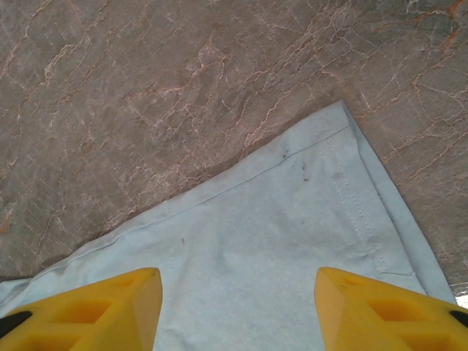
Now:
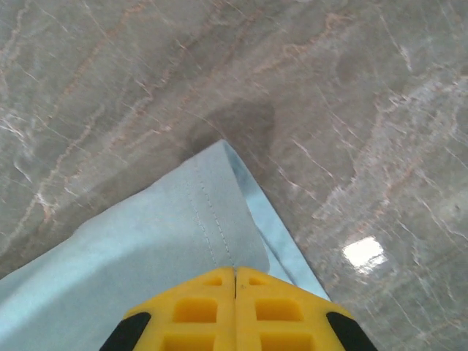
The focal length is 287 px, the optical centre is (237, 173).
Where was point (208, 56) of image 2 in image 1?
[415, 159]
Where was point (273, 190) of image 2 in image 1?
[454, 277]
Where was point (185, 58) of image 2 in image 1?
[394, 158]
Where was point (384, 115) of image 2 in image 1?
out of view
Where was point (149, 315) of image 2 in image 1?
on the gripper
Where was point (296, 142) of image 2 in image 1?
out of view
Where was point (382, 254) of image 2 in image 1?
out of view
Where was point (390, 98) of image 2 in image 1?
out of view
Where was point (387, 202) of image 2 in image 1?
out of view
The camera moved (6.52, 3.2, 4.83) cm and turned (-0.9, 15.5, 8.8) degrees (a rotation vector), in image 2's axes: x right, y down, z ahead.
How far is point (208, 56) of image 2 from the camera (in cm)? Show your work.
Same point in image 1: (415, 159)
Lens distortion: small
With the camera's turn undone = (415, 159) rotated by (0.9, -15.5, -8.8) degrees = (317, 138)
Disparity in x = 317 - 208 = 109 px
Pixels from centre = 317 - 237 = 80 px
Depth = (focal length * move right - pixels from centre * move ahead) / disparity = (287 * 6.52 - 80 * 4.83) / 109 = (1871.24 - 386.4) / 109 = 1484.84 / 109 = 13.6 cm
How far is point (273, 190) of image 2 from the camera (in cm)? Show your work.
Same point in image 1: (454, 277)
Lens distortion: small
With the camera's turn undone = (454, 277) rotated by (0.9, -15.5, -8.8) degrees = (360, 233)
Disparity in x = 360 - 273 = 87 px
Pixels from centre = 360 - 237 = 123 px
Depth = (focal length * move right - pixels from centre * move ahead) / disparity = (287 * 6.52 - 123 * 4.83) / 87 = (1871.24 - 594.09) / 87 = 1277.15 / 87 = 14.7 cm
